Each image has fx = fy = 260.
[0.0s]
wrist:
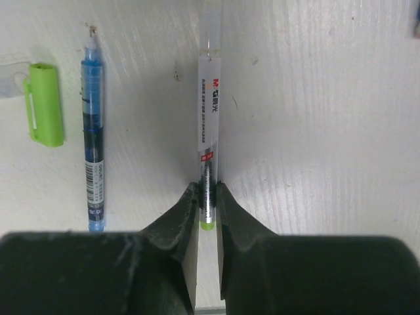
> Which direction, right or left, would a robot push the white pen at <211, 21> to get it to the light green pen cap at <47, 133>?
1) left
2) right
1)
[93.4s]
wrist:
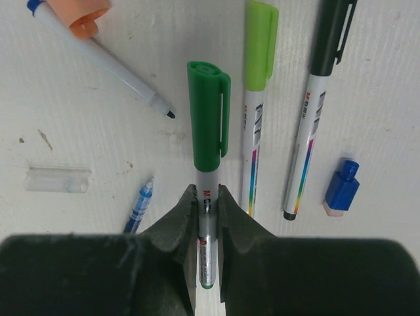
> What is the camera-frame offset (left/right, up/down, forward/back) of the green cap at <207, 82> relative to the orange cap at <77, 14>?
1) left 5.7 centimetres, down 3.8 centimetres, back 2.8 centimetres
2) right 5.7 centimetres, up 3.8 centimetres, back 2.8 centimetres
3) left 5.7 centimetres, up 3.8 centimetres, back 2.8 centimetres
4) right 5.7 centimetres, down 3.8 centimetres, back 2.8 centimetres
4)
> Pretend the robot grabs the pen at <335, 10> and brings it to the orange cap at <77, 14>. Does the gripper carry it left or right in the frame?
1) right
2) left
2)
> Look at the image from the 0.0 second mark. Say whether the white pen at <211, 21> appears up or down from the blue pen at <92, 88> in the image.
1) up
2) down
1)
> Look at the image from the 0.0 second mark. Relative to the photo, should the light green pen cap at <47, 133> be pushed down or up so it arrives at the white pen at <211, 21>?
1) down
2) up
2)
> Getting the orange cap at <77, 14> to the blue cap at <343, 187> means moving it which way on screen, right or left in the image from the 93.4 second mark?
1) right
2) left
1)
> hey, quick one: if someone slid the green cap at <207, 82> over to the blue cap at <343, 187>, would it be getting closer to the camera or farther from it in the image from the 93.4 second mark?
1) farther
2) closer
1)
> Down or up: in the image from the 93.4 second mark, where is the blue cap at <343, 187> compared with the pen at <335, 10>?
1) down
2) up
1)
